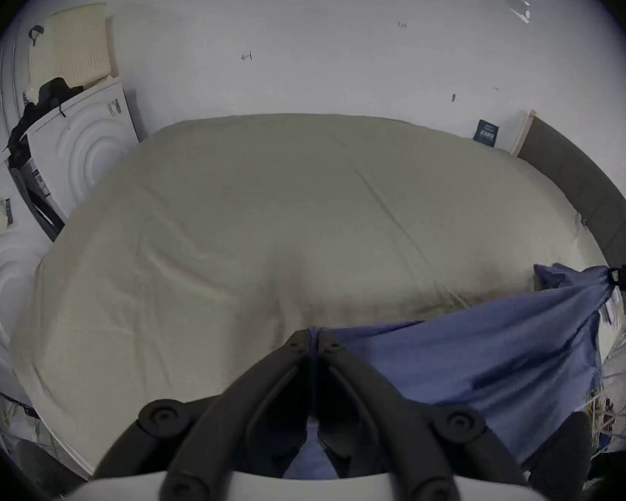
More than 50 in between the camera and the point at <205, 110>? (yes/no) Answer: no
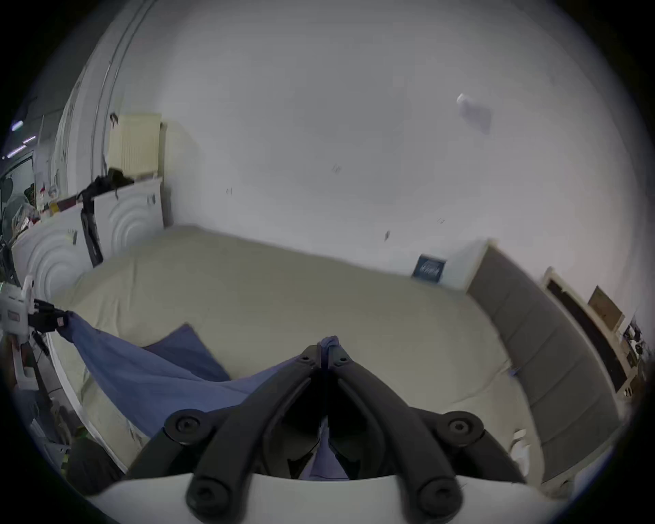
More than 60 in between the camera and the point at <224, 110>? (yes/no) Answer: no
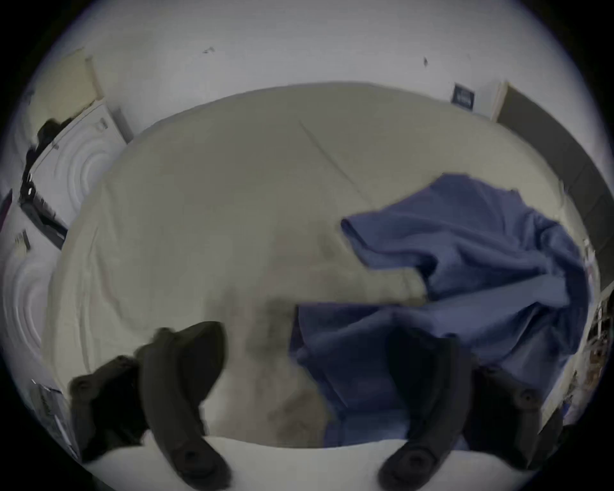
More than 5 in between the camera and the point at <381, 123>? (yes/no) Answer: yes
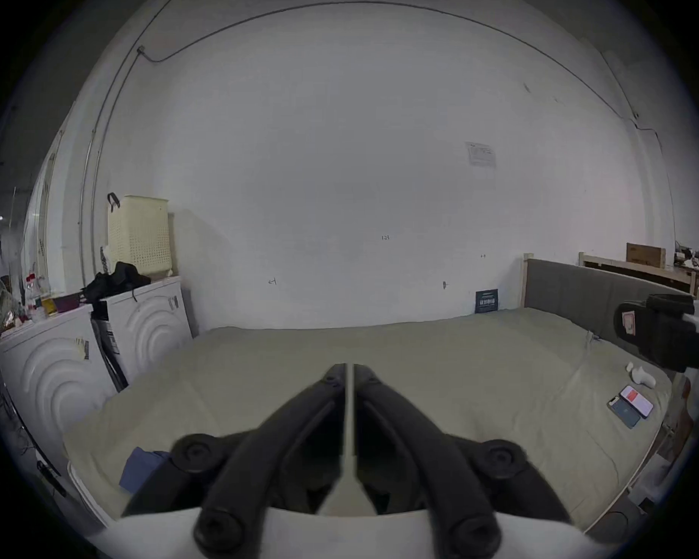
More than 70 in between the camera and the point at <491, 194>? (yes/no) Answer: no
